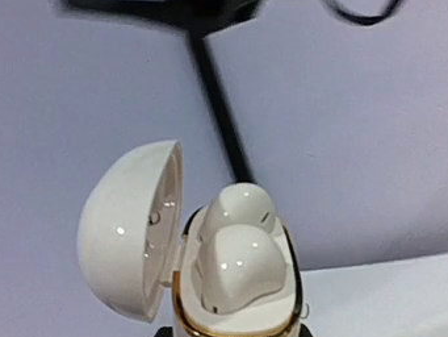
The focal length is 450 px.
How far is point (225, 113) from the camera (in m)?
1.00
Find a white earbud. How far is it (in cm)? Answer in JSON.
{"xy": [242, 265], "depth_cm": 6.6}
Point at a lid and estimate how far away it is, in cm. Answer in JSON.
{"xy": [128, 228], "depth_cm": 7.5}
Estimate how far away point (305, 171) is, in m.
0.92
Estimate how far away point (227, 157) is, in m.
1.00
